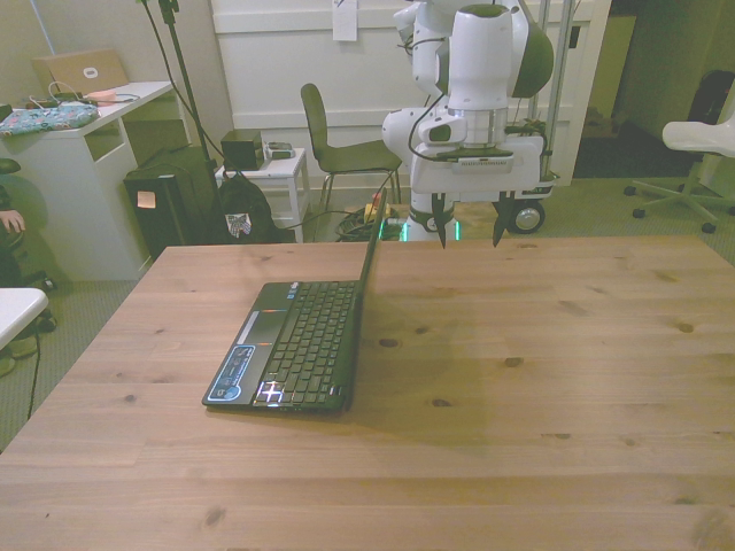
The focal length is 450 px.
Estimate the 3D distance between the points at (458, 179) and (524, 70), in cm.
18.7
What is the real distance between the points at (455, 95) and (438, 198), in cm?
15.3
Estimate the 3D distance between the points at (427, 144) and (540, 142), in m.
0.175
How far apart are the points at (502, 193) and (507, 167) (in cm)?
4.4
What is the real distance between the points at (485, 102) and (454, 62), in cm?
7.1
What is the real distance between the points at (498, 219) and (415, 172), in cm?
16.1
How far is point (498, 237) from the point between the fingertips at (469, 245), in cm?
5.1
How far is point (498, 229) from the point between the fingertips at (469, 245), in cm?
5.6
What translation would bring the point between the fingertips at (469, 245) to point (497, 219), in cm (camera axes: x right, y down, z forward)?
3.9, -3.9, -3.3
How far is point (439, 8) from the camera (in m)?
0.826
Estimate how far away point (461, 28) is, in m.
0.602
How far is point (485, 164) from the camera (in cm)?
68.9
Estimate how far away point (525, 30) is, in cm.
69.6
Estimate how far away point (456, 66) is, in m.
0.622
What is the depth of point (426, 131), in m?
0.659
